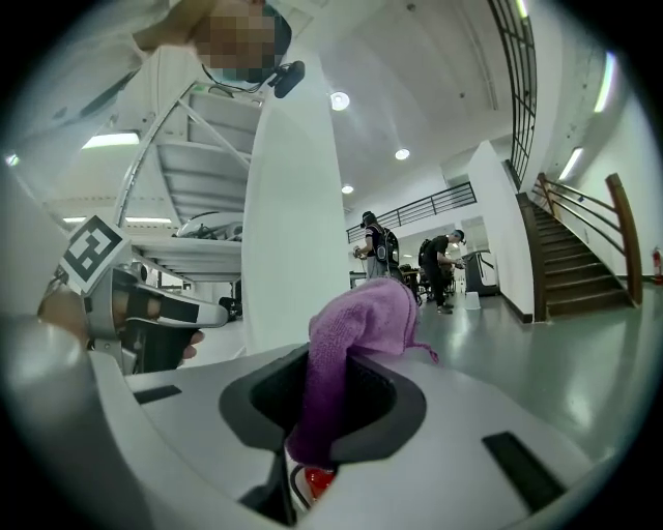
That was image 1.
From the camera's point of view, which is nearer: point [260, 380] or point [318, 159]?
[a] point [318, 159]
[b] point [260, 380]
b
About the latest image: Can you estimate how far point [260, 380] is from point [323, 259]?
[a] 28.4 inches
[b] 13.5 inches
b
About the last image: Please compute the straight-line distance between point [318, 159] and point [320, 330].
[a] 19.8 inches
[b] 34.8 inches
a
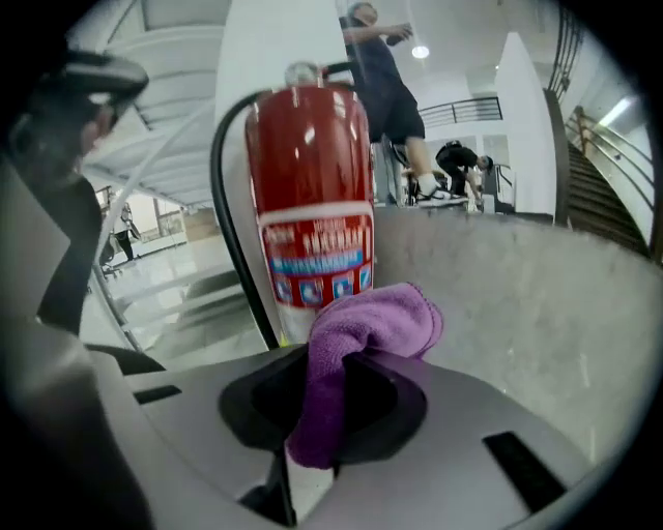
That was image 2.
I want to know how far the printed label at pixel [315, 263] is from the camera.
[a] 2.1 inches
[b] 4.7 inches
b
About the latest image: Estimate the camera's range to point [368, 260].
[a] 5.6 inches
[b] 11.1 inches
a
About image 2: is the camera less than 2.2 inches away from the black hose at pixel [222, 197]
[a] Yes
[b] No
b
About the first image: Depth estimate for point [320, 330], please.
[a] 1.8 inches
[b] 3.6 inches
b
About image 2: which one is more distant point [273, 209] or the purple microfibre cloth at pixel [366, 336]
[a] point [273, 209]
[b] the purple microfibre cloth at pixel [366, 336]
a
